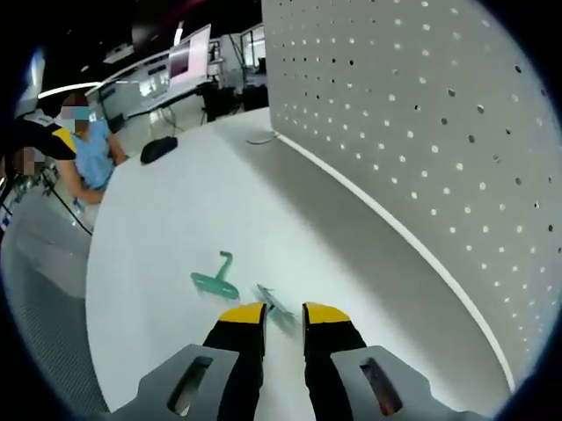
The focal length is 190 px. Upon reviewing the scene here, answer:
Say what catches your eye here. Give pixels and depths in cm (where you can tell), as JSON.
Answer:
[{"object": "black mouse", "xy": [157, 150], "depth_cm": 32.9}, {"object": "seated person", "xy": [83, 148]}, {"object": "thin green hook", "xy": [273, 301], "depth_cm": 12.3}, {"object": "white table", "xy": [175, 228], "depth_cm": 19.3}, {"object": "big white pegboard", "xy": [412, 113], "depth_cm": 10.9}]

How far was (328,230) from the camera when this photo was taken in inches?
7.14

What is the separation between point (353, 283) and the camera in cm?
14.1

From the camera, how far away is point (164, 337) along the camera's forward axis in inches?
4.21

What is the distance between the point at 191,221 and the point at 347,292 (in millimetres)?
179

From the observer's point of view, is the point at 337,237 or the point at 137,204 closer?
the point at 337,237

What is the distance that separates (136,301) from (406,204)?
0.942 feet

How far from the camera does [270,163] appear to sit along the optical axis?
27.2cm

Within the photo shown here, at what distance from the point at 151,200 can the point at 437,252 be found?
0.368m

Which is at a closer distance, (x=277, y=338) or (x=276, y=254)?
(x=277, y=338)

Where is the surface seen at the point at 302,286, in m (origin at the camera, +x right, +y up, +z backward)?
(0.018, -0.062, -0.143)

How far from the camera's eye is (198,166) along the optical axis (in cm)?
28.6

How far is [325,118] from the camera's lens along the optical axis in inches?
8.16

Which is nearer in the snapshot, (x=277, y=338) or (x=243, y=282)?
(x=277, y=338)

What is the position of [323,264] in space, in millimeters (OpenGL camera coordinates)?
(37, -47, -156)

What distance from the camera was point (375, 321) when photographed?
0.115 metres

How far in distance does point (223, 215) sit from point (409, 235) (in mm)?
206

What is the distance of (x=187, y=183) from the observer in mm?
255
